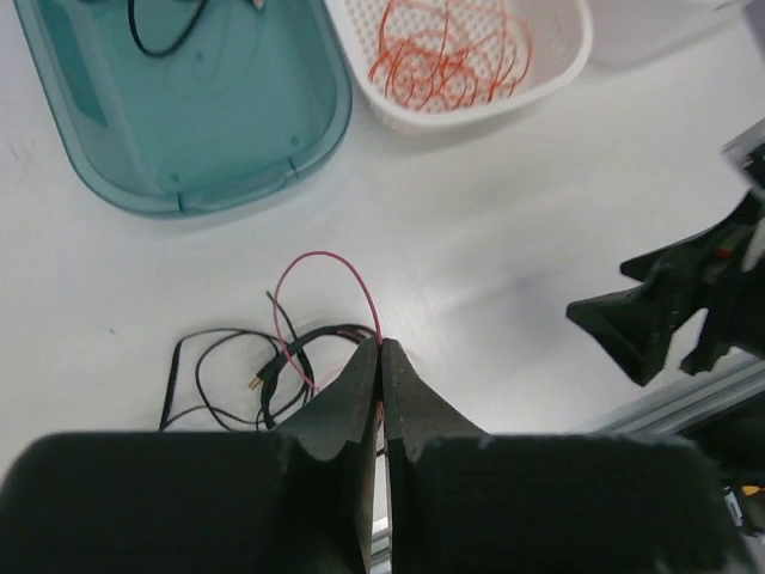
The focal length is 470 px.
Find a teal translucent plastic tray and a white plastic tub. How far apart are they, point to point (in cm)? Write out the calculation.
Teal translucent plastic tray: pixel (200, 130), depth ≈ 48.5 cm
White plastic tub: pixel (636, 30), depth ≈ 45.7 cm
Gap across the image ≈ 45.0 cm
Depth gap = 48.5 - 45.7 = 2.8 cm
Total distance = √(gap across the image² + depth gap²) = √(45.0² + 2.8²) = 45.1 cm
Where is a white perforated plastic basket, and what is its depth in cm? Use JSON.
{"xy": [558, 23], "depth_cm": 47.6}
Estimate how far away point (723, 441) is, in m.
0.487
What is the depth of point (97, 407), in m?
0.450
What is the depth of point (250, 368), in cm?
46.8
